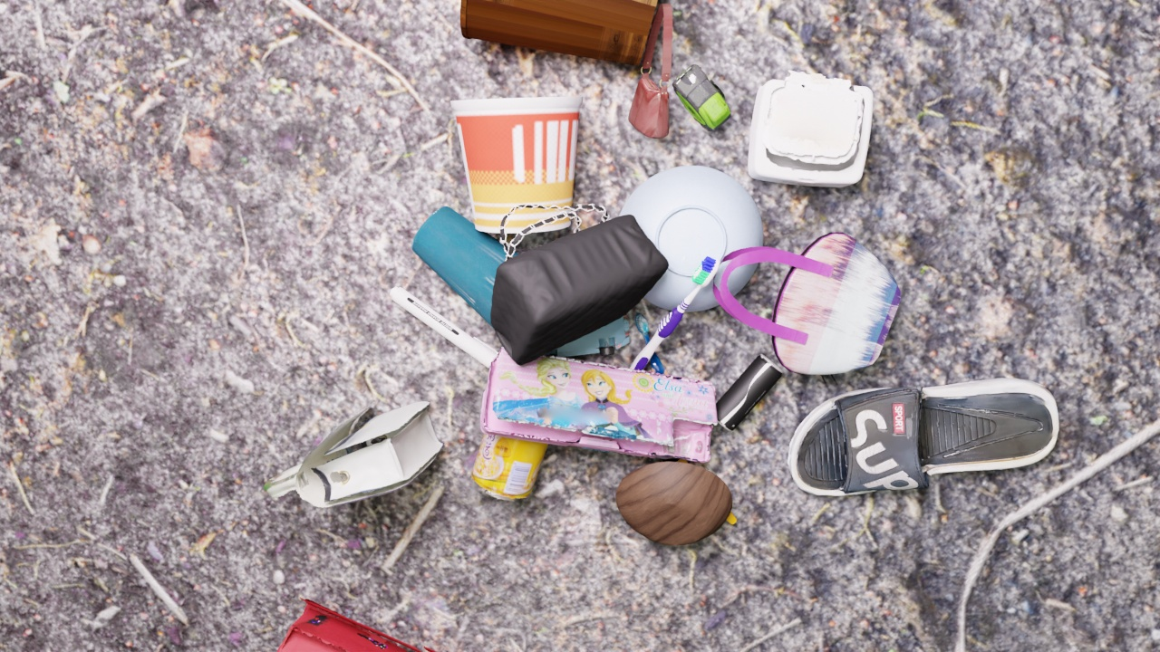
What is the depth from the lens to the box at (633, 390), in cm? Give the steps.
Edges: (482, 395), (713, 425)
Physical size across the view ≈ 22.5 cm
Size in the image = sqrt((713 - 482)^2 + (425 - 395)^2) = 233 px
Focal length ≈ 830 px
Distance = focal length * physical size / size in the image = 830 * 22.5 / 233 = 80.2 cm
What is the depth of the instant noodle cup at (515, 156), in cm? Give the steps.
Edges: (514, 98), (514, 233)
Physical size across the view ≈ 13.1 cm
Size in the image = 233 - 98 = 135 px
Distance = focal length * physical size / size in the image = 830 * 13.1 / 135 = 80.5 cm
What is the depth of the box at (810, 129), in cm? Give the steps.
Edges: (750, 129), (871, 129)
Physical size across the view ≈ 11.3 cm
Size in the image = 871 - 750 = 121 px
Distance = focal length * physical size / size in the image = 830 * 11.3 / 121 = 77.5 cm
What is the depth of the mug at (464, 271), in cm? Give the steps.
Edges: (414, 236), (491, 309)
Physical size across the view ≈ 10.7 cm
Size in the image = sqrt((491 - 414)^2 + (309 - 236)^2) = 106 px
Distance = focal length * physical size / size in the image = 830 * 10.7 / 106 = 83.8 cm
